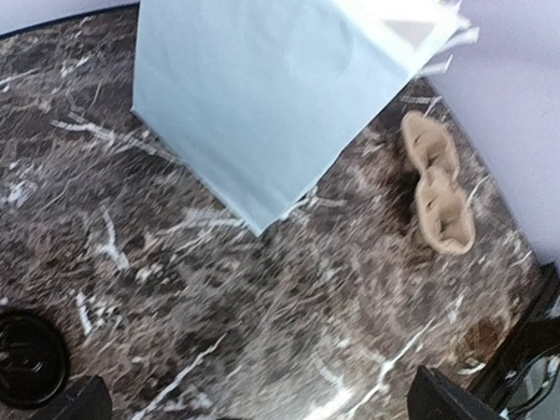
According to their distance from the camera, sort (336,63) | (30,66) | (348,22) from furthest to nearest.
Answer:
(30,66) → (336,63) → (348,22)

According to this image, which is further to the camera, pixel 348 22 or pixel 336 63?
pixel 336 63

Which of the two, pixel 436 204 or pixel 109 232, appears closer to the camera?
pixel 109 232

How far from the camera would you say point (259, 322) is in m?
0.364

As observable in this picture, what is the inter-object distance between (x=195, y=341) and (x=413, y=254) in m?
0.302

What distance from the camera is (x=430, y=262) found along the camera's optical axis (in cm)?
48.1

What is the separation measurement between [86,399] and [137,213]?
29.5 centimetres

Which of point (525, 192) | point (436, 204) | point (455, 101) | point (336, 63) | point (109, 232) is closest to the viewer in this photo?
point (336, 63)

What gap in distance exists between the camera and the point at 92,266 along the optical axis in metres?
0.320

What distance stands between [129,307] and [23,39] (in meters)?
0.383

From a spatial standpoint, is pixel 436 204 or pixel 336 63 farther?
pixel 436 204

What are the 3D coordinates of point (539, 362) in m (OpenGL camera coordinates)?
(0.446, -0.259, -0.489)

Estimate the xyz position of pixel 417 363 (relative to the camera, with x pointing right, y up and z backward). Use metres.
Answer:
(0.173, -0.190, -0.413)

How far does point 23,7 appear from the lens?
1.211 ft

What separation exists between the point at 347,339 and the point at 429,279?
6.16 inches

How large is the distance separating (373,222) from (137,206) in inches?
11.34

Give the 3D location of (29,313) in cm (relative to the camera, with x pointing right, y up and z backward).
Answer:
(-21.6, -9.3, -26.2)

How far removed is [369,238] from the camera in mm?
456

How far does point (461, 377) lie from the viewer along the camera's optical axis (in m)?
0.431

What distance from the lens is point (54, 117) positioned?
0.356 metres

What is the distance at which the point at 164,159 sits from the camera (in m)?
0.391

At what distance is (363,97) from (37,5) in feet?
1.569

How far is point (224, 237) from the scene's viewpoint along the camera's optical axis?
38.4 cm
